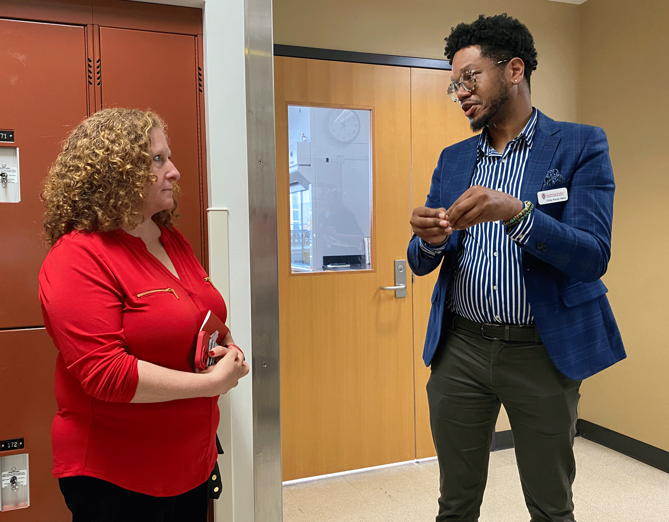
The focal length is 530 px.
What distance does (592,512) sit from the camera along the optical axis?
2557mm

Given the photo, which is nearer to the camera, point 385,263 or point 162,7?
point 162,7

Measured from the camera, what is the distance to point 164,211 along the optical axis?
5.09 ft

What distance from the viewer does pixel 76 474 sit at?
1.22 metres

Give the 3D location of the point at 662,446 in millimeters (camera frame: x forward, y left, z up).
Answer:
(2990, -1843, -1041)

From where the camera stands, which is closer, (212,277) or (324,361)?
(212,277)

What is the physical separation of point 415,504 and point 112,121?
7.52ft

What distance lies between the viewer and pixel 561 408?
147cm

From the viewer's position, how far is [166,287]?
1.31m

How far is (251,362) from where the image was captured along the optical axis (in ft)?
6.64

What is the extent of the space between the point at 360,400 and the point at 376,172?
4.30ft

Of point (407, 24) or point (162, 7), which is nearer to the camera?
point (162, 7)

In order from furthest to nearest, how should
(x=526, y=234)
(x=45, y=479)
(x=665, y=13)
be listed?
(x=665, y=13)
(x=45, y=479)
(x=526, y=234)

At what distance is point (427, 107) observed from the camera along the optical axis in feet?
10.3

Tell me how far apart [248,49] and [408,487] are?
2.31 metres

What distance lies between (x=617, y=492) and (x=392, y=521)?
121 cm

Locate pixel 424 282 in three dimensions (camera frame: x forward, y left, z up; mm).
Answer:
(3189, -540, -131)

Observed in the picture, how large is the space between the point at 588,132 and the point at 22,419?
1.98m

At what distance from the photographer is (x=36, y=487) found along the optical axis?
1.79 metres

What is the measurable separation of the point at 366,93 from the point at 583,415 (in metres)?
2.52

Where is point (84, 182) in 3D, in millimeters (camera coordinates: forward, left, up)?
(1267, 593, 188)

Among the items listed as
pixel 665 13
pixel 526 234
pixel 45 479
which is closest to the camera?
pixel 526 234

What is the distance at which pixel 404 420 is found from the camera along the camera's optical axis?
3.16 meters
